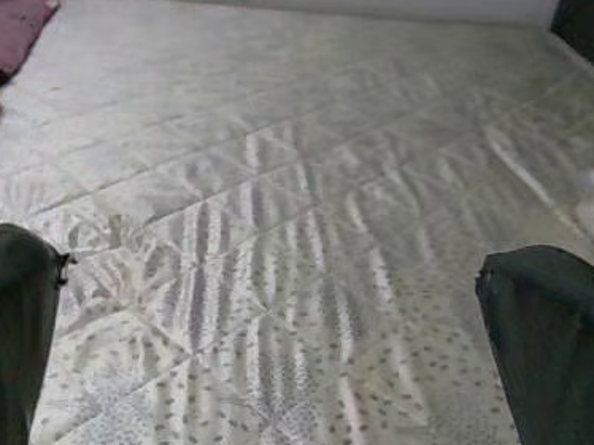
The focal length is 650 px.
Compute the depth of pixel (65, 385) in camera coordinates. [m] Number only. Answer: 0.531
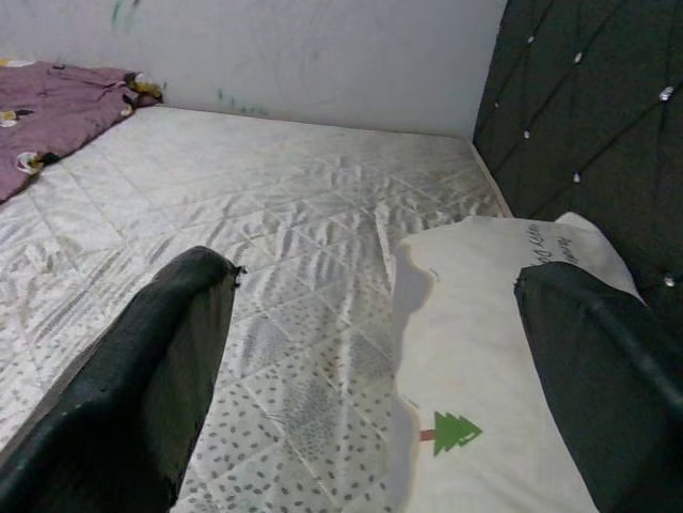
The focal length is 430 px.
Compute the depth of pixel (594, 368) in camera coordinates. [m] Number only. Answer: 0.074
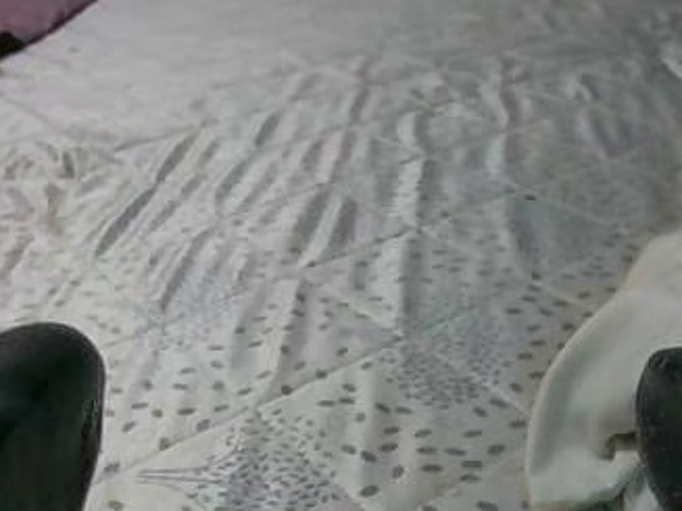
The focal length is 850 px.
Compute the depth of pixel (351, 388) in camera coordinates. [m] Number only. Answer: 0.425
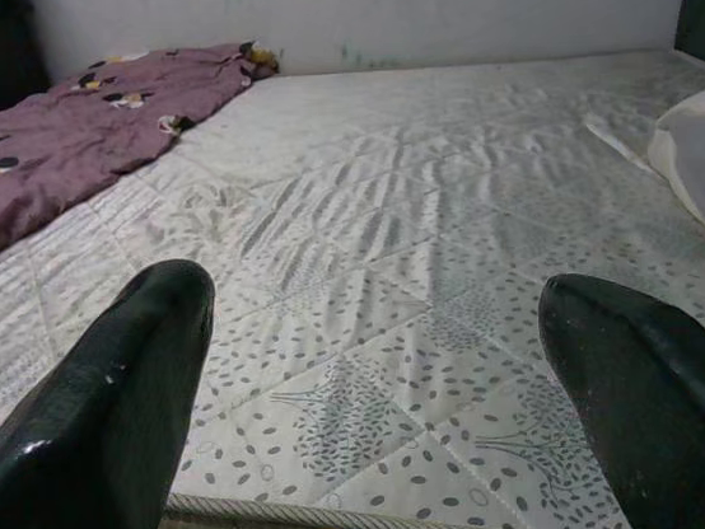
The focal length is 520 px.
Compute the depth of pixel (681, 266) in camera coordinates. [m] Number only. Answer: 0.476
